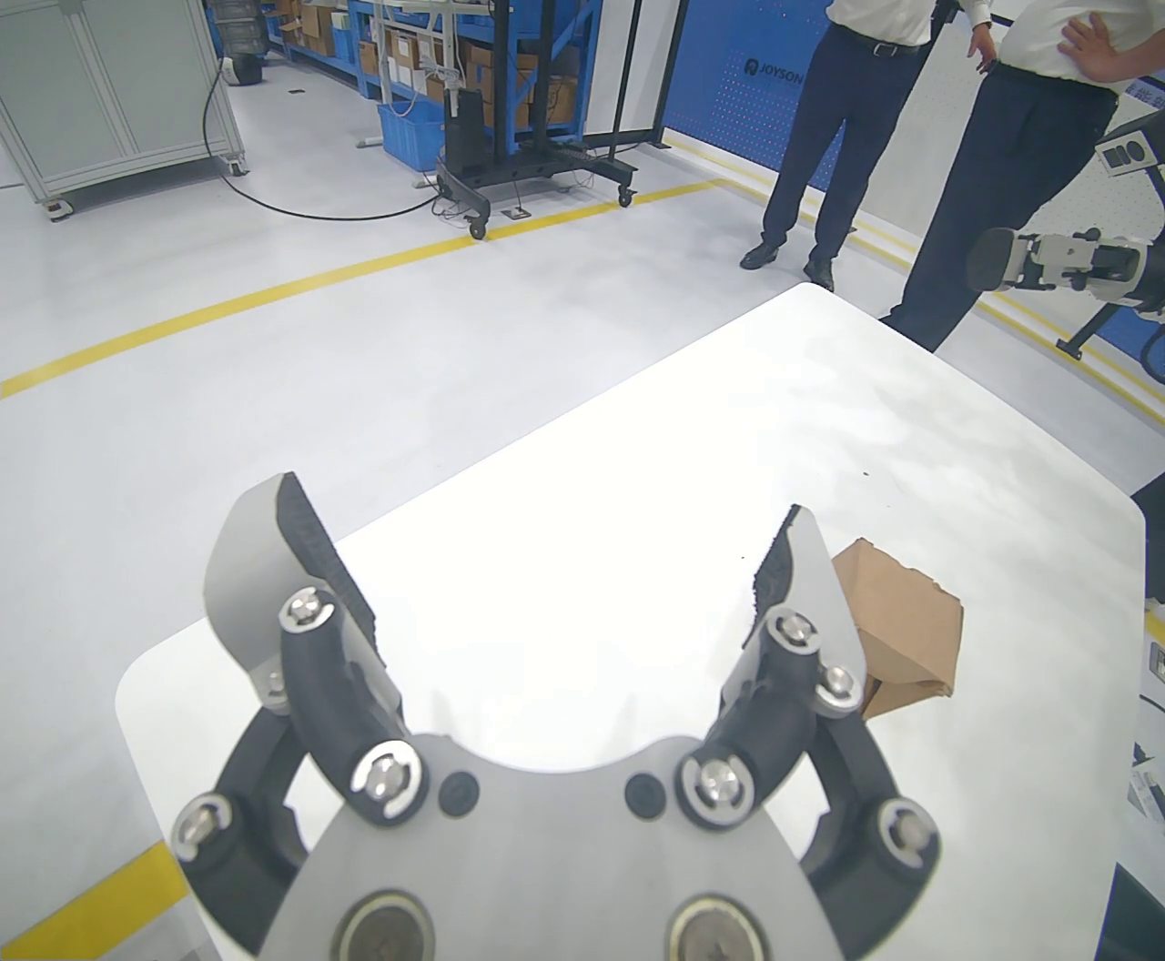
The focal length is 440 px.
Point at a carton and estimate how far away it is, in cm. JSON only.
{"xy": [901, 626], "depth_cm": 26.7}
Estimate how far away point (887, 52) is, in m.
1.280
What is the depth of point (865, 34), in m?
1.259
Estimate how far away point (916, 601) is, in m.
0.280
